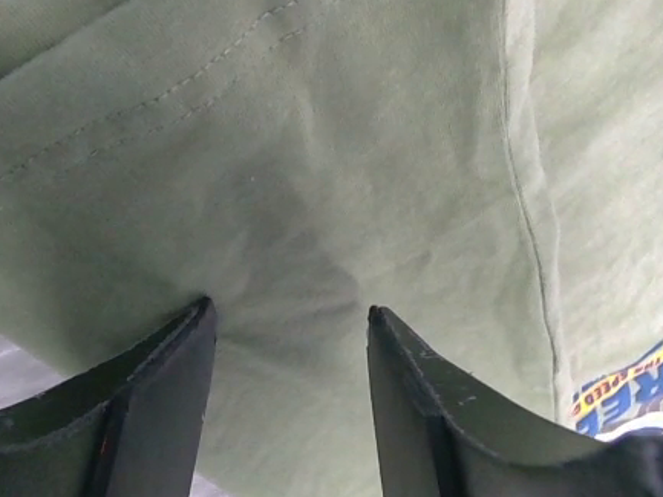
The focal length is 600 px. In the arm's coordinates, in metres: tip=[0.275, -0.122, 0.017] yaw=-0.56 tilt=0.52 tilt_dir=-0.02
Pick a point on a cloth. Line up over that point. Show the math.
Cloth: pixel (484, 106)
Spot straight below the gripper: (271, 291)
Offset right in the image ≈ 0.060 m
Offset up in the image ≈ 0.041 m
Image right, in the arm's axes = (cos(yaw), sin(yaw)) = (cos(-0.56), sin(-0.56)) = (0.847, -0.531)
Image up, in the arm's axes = (-sin(yaw), cos(yaw)) = (0.531, 0.847)
Move = offset right × image right + offset up × image up = 0.060 × (0.847, -0.531) + 0.041 × (0.531, 0.847) = (0.073, 0.003) m
Goal = tip + move = (0.275, -0.122) + (0.073, 0.003) = (0.348, -0.119) m
Distance to move = √(0.073² + 0.003²) = 0.073 m
Lined up before the move (within 0.02 m)? 0.073 ≥ 0.02, so no
